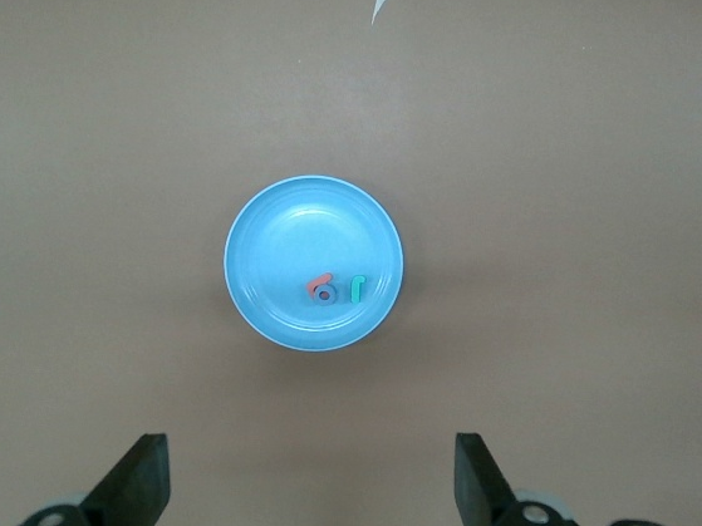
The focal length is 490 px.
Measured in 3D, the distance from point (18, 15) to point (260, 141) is 29cm.
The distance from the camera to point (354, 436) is 59cm.
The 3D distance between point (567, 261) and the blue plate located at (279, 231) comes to 33cm.
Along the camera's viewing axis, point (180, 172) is 54cm out.
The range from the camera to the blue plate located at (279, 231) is 55cm.
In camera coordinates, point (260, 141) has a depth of 54cm.
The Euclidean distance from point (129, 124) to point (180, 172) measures 7cm.
